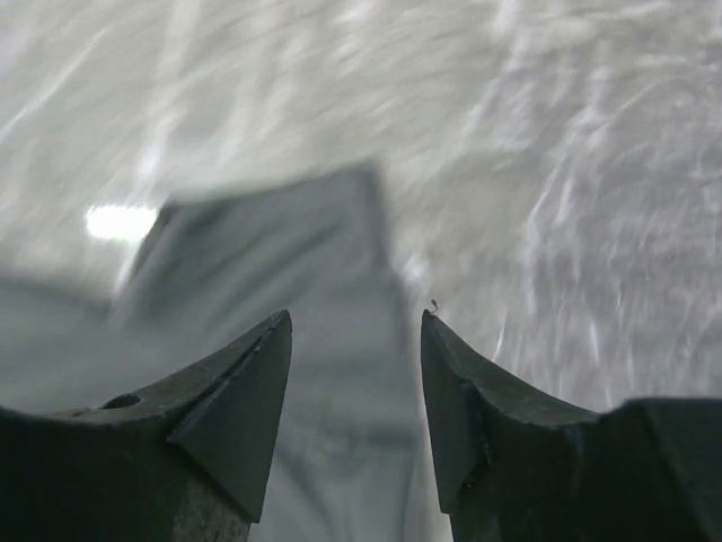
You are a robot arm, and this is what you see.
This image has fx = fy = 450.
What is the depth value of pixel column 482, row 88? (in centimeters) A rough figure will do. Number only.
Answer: 22
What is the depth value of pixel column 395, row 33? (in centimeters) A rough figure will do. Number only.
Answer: 22
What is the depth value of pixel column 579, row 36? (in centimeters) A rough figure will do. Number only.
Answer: 21
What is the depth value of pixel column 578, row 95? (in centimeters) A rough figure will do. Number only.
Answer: 21
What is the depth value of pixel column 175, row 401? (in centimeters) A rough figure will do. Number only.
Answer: 8
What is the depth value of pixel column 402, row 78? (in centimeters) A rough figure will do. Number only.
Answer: 22
